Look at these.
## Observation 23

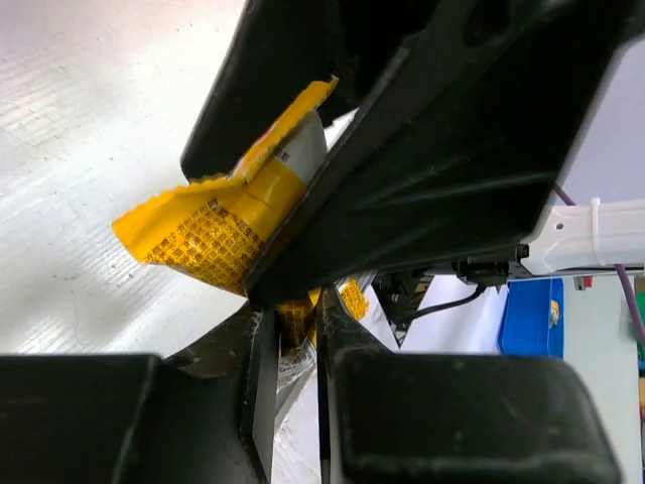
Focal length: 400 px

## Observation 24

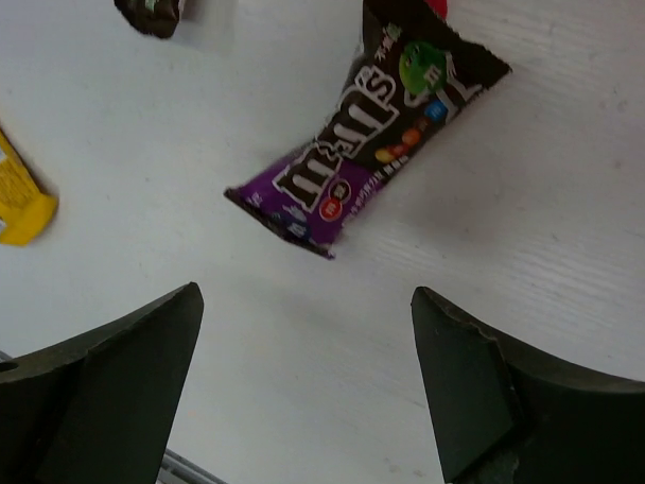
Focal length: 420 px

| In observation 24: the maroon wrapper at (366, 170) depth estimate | 188 mm |
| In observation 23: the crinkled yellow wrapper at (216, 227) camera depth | 102 mm |
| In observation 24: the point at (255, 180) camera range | 196 mm |
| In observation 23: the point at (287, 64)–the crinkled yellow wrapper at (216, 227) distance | 59 mm |
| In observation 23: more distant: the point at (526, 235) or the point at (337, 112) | the point at (337, 112) |
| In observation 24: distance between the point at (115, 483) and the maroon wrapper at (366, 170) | 146 mm |
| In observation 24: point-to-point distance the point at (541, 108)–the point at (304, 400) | 210 mm |
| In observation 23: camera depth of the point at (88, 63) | 232 mm |
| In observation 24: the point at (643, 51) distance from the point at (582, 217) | 64 mm |
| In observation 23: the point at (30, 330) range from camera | 202 mm |
